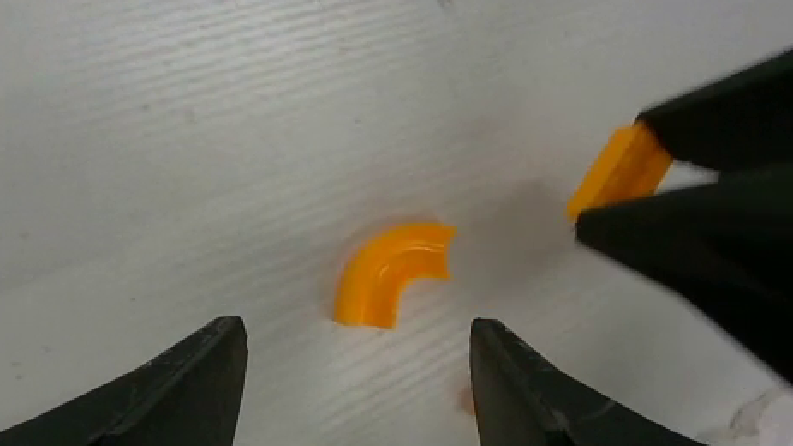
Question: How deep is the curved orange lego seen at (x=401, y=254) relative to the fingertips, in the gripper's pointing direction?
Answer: 0.043 m.

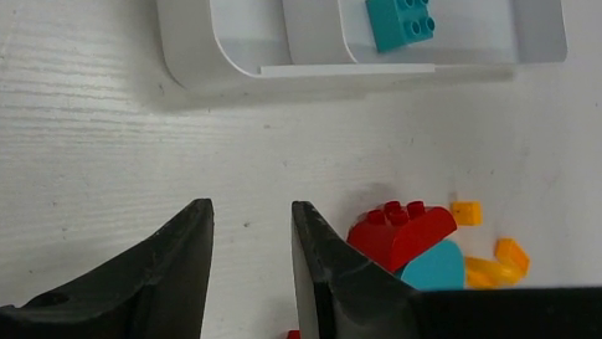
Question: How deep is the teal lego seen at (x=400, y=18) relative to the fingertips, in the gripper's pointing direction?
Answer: 0.150 m.

